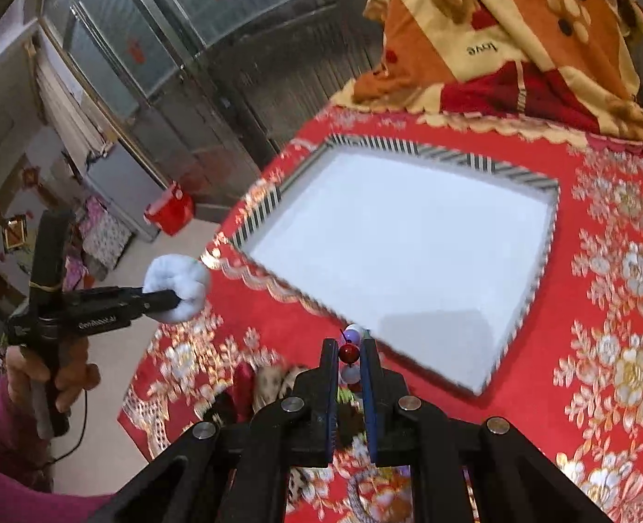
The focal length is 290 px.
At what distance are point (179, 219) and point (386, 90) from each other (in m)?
2.29

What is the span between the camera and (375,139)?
358 mm

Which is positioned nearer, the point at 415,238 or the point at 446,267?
the point at 446,267

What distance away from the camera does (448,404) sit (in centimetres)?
18.6

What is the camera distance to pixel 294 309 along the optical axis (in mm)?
300

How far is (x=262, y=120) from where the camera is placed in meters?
1.12

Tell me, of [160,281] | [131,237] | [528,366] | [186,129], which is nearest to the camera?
[528,366]

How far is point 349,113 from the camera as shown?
513mm

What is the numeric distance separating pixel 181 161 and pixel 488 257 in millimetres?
2113

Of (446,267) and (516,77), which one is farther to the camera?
(516,77)

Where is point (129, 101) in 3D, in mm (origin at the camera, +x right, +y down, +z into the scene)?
(-1342, -1109, 1411)

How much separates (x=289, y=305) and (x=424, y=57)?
0.49 m

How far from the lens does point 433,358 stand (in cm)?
21.1

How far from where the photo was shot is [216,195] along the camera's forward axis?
2032 millimetres

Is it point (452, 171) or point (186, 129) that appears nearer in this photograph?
point (452, 171)

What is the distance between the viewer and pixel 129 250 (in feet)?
9.08

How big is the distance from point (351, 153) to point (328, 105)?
0.23m

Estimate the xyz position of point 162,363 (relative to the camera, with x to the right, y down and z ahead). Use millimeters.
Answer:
(-228, 140, 344)

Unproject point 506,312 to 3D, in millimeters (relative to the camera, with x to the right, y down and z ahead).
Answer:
(156, 41, 202)

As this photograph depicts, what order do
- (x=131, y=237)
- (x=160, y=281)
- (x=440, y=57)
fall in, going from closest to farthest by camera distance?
(x=160, y=281) < (x=440, y=57) < (x=131, y=237)

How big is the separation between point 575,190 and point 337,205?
30.5 centimetres

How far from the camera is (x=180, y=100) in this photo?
1147 millimetres

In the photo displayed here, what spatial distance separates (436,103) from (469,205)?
23.6 cm
